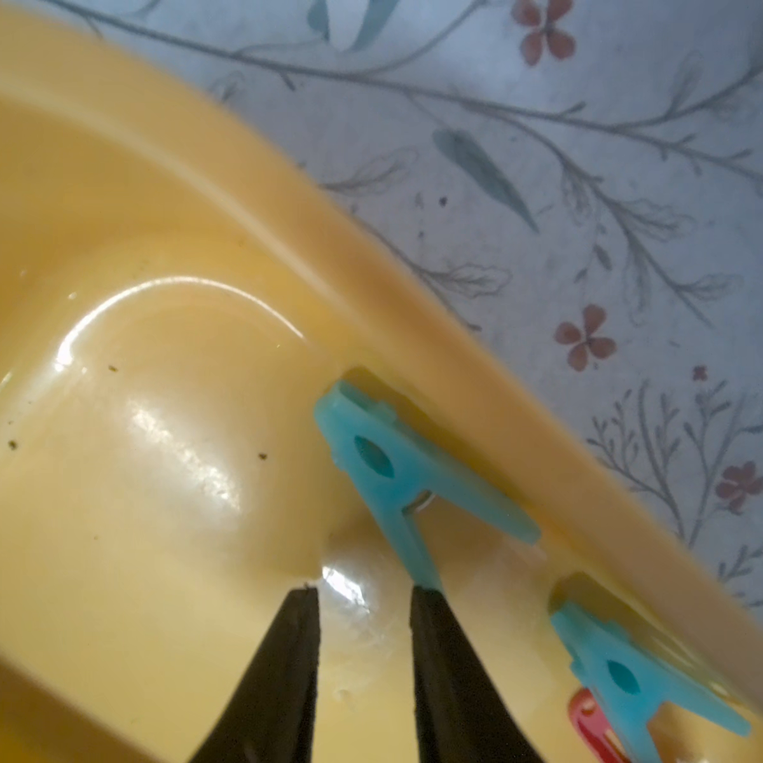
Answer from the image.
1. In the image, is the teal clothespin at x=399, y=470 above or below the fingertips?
Above
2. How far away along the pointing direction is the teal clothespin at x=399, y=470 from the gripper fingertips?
Roughly 0.9 centimetres
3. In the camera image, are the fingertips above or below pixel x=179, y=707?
Above
